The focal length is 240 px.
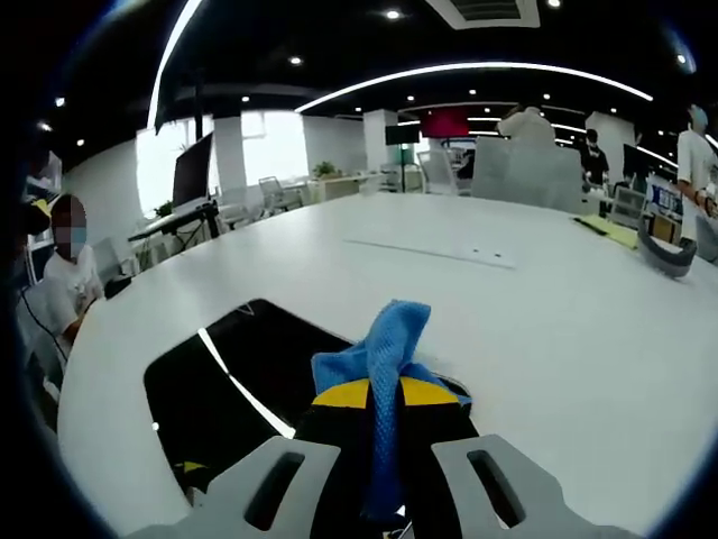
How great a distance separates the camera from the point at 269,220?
70.5 cm

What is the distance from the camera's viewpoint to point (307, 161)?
5.03 m

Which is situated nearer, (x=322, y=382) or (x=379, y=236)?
(x=322, y=382)

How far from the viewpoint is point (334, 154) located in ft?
18.15

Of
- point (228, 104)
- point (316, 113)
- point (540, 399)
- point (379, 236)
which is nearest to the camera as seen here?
point (540, 399)

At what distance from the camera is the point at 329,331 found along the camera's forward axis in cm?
18.0

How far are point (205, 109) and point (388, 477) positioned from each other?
530.3 cm

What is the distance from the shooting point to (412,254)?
1.085 feet

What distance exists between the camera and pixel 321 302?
9.12 inches

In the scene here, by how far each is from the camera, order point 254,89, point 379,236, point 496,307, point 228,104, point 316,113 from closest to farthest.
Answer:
point 496,307 < point 379,236 < point 254,89 < point 228,104 < point 316,113

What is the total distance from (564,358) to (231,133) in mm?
5388

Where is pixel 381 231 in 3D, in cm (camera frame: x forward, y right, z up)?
(44.1, 1.3, 8.4)

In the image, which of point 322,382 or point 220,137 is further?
point 220,137

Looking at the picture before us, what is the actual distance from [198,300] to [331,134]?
6358 mm

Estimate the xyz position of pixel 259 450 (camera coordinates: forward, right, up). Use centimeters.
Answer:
(4.9, -3.4, -5.1)

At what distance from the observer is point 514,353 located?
144 mm

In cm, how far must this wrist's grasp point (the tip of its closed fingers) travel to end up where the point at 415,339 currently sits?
2.3

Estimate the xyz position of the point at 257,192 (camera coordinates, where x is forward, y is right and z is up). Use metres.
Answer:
(4.279, -2.443, 1.743)

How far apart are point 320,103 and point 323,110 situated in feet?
1.42

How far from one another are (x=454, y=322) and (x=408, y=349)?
0.08 meters

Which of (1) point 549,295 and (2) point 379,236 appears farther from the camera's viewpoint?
(2) point 379,236

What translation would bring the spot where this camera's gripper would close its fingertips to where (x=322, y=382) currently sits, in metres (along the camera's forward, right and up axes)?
(-0.004, -0.041, -0.005)

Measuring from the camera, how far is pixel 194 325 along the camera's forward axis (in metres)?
0.20

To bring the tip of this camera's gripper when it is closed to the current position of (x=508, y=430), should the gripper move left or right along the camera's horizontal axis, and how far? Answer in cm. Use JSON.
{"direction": "right", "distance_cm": 6.1}

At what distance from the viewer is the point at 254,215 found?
13.715 ft

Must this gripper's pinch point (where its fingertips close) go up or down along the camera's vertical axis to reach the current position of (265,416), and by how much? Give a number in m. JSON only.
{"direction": "down", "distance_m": 0.026}

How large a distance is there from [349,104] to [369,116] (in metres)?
0.71
